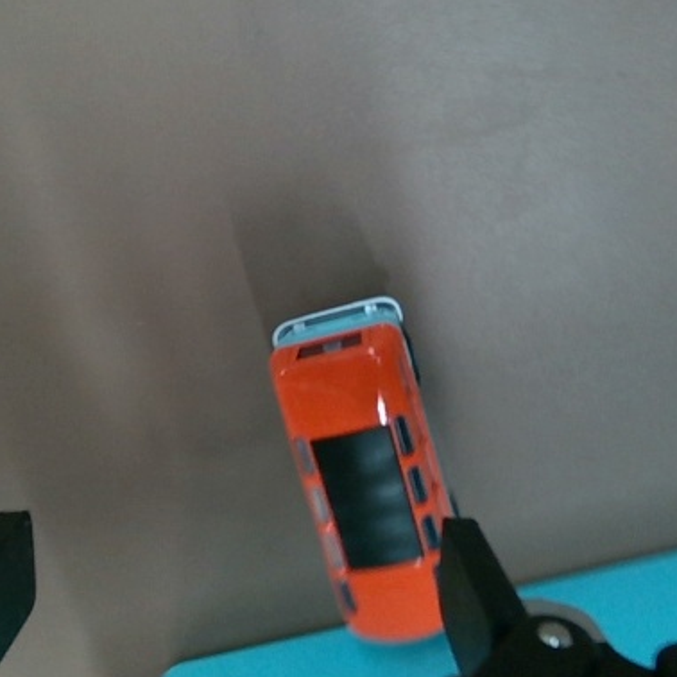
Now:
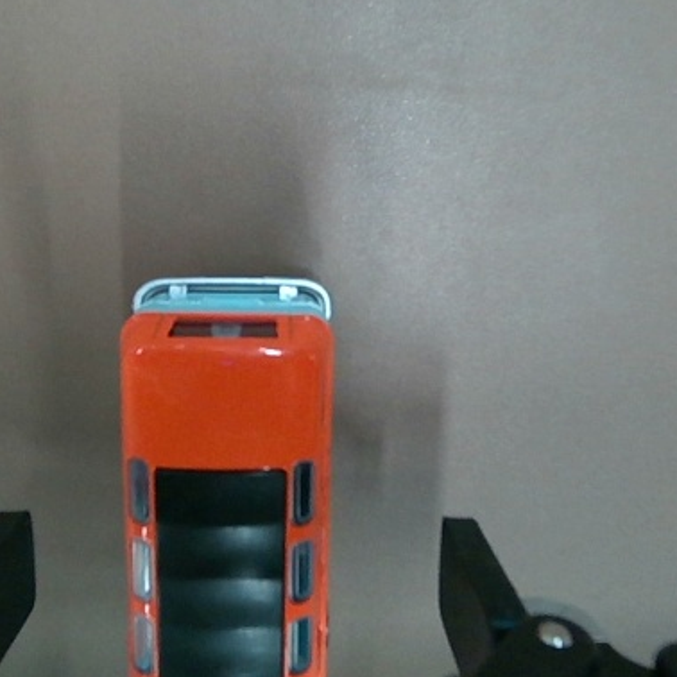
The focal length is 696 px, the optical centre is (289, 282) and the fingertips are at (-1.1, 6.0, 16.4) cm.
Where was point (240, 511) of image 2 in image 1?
[368, 455]
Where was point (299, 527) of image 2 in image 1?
[407, 457]
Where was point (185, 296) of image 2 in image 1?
[304, 329]
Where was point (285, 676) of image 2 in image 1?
[425, 552]
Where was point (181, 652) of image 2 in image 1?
[356, 550]
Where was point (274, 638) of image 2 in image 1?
[412, 530]
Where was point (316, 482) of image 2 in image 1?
[411, 427]
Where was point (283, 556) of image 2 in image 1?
[402, 477]
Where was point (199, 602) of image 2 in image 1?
[359, 516]
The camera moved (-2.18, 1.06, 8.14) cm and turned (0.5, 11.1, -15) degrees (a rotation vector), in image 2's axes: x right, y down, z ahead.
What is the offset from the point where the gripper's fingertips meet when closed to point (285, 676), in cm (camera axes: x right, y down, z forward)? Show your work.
Same point in image 1: (425, 552)
Lens distortion: small
With the camera's turn undone = (425, 552) rotated by (-0.5, -11.1, 15) degrees = (216, 565)
Shift in y = 565 - 676 = -111 px
Pixels from centre = 565 - 282 = 283 px
Depth = (focal length * move down - pixels from centre * move ahead) / shift = (696 * 1.06 - 283 * 8.14) / (-111) = (737.76 - 2303.62) / (-111) = -1565.86 / (-111) = 14.1 cm
Right of the camera = (x - centre x) * depth / focal length = (285 - 289) * 14.1 / 696 = -0.1 cm
Down from the camera = (y - centre y) * depth / focal length = (676 - 282) * 14.1 / 696 = 8.0 cm
From the fingertips = (right, down, depth) - fingertips = (-0.1, 8.0, 14.1) - (-1.1, 6.0, 16.4) = (1.0, 2.0, -2.3) cm
Between the fingers? no
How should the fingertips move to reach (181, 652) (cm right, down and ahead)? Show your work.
Same point in image 1: (356, 550)
Lens distortion: small
With the camera's turn undone = (356, 550) rotated by (-0.5, -11.1, 15) degrees = (149, 550)
Shift in y = 550 - 652 = -102 px
Pixels from centre = 550 - 282 = 268 px
Depth = (focal length * move down - pixels from centre * move ahead) / shift = (696 * 1.06 - 268 * 8.14) / (-102) = (737.76 - 2181.52) / (-102) = -1443.76 / (-102) = 14.2 cm
Right of the camera = (x - centre x) * depth / focal length = (181 - 289) * 14.2 / 696 = -2.2 cm
Down from the camera = (y - centre y) * depth / focal length = (652 - 282) * 14.2 / 696 = 7.5 cm
From the fingertips = (right, down, depth) - fingertips = (-2.2, 7.5, 14.2) - (-1.1, 6.0, 16.4) = (-1.1, 1.5, -2.2) cm
Between the fingers? maybe
